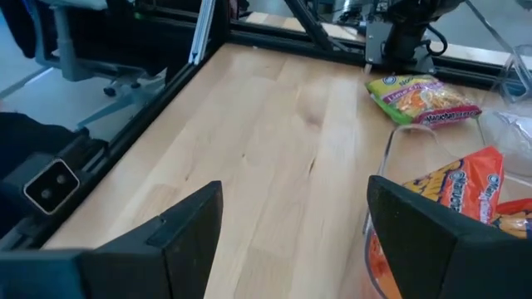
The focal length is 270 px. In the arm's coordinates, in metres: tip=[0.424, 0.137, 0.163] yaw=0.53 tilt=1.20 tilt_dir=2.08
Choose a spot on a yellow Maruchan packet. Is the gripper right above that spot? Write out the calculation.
Yellow Maruchan packet: at (414, 98)
Going straight down, the gripper lands: below the picture
Error right in the picture ≈ 0.208 m
Error up in the picture ≈ 0.269 m
Picture right, in the arm's axes = (cos(yaw), sin(yaw)) = (cos(0.53), sin(0.53)) = (0.863, 0.506)
Picture up, in the arm's axes = (-sin(yaw), cos(yaw)) = (-0.506, 0.863)
Move = error right · picture right + error up · picture up = 0.208 · (0.863, 0.506) + 0.269 · (-0.506, 0.863) = (0.043, 0.337) m
Target = tip + move = (0.424, 0.137) + (0.043, 0.337) = (0.467, 0.474) m
Length of the move = √(0.043² + 0.337²) = 0.340 m
Lined up (within 0.02 m)? 0.340 ≥ 0.02, so no
